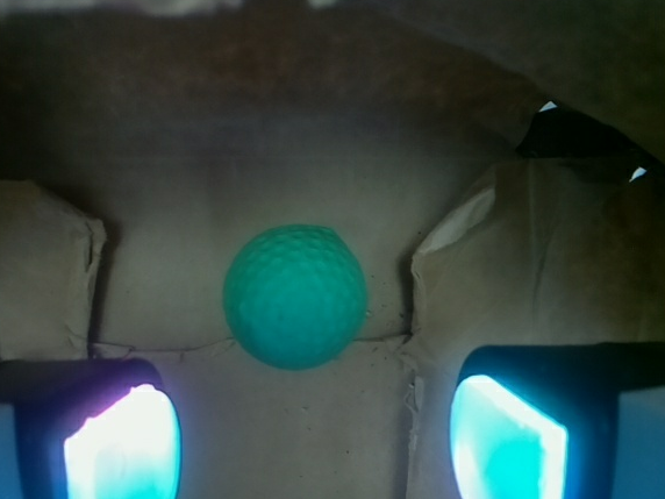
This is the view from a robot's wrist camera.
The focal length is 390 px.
<question>In this picture, how far from the camera is pixel (171, 315)?</question>
<answer>approximately 4.7 in</answer>
<question>Estimate the camera's range to pixel (400, 346).</question>
<answer>approximately 5.4 in</answer>
<question>Can you tell how far pixel (462, 255) is from the camera?</question>
<answer>approximately 5.2 in</answer>
